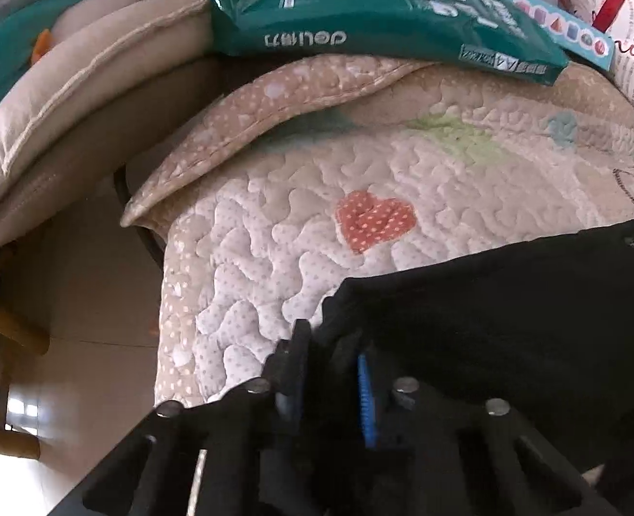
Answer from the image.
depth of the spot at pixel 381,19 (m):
0.164
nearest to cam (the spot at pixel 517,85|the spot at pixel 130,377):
spot at pixel 517,85
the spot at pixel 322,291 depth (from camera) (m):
0.143
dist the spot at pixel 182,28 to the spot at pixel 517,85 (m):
0.309
